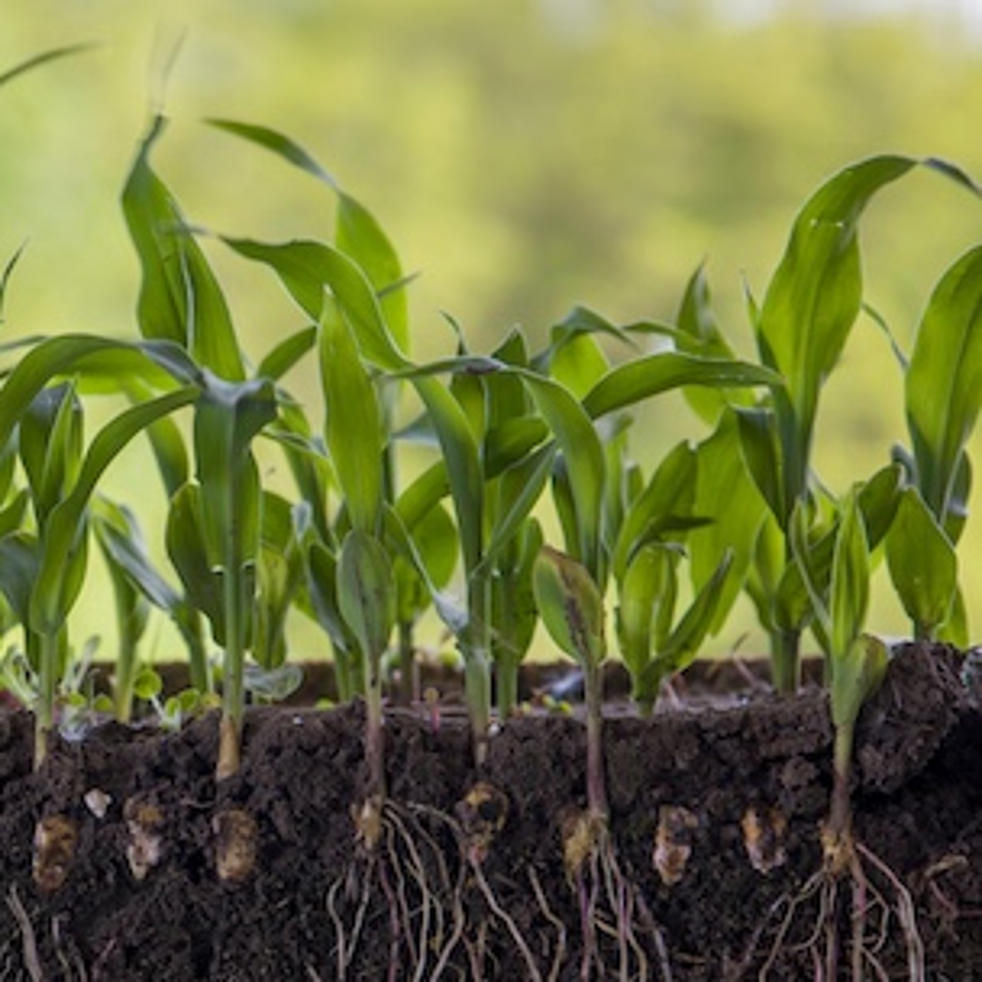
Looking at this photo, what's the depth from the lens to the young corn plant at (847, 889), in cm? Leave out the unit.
39.3
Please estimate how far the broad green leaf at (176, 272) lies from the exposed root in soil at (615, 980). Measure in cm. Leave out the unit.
12.4
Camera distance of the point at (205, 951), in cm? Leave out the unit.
39.4
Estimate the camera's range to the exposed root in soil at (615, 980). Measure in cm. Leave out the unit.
39.2
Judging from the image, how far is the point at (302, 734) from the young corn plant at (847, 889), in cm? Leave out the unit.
7.9
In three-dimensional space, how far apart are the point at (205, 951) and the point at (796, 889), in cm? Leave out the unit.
8.3
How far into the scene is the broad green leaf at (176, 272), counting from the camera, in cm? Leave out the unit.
42.8
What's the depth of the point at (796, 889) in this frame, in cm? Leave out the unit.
39.3
